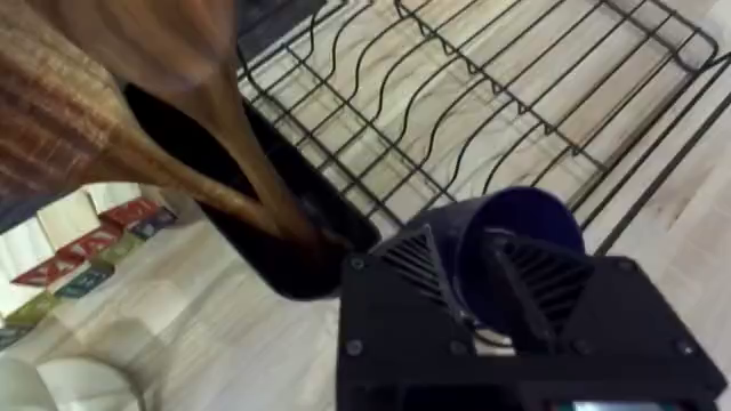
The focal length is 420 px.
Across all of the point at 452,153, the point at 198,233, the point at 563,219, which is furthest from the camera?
the point at 452,153

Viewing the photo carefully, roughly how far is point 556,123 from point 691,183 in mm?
123

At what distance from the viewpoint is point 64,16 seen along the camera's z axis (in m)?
0.13

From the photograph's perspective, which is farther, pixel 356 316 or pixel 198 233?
pixel 198 233

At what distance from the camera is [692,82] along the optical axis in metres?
0.39

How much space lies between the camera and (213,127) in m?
0.17

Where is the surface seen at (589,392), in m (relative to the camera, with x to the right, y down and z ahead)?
(0.057, 0.045, 0.103)

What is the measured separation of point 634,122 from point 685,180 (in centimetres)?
6.5

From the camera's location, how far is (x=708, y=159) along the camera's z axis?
0.37 m

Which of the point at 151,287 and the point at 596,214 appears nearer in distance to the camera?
the point at 151,287

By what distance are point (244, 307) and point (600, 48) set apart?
0.40 meters

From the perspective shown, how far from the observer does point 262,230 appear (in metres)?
0.22

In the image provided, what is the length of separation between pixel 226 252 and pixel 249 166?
14.9cm

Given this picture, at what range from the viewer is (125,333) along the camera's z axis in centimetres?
29.9

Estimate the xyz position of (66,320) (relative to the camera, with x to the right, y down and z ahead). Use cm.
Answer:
(-21.3, 8.0, 30.0)

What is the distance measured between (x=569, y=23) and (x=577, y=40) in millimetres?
21

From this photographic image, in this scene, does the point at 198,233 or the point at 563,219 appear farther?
the point at 198,233

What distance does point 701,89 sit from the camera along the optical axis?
1.256ft

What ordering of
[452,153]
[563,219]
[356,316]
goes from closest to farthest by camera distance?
[356,316]
[563,219]
[452,153]

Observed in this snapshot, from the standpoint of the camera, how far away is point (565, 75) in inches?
15.17

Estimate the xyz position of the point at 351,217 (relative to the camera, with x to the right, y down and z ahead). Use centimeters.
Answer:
(-0.6, 0.4, 21.3)

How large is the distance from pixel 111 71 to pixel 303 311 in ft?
0.69

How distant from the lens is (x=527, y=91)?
1.244 feet
